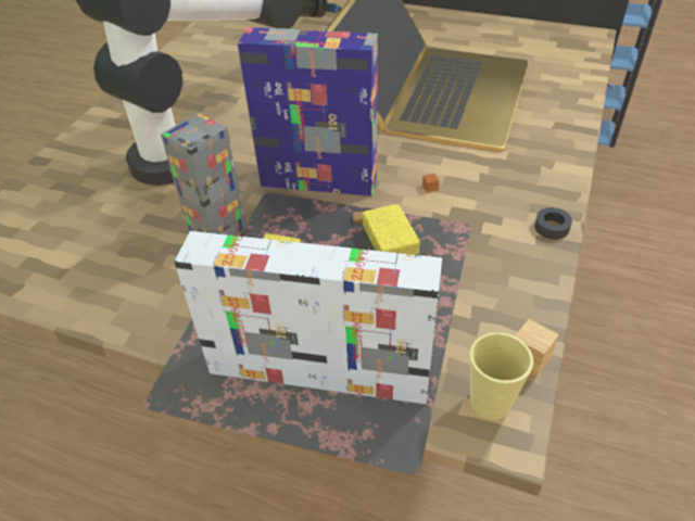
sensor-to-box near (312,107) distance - 952 millimetres
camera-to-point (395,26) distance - 1292 millimetres
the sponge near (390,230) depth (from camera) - 947 millimetres
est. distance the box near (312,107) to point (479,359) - 456 millimetres
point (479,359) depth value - 746 millimetres
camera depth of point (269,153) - 1029 millimetres
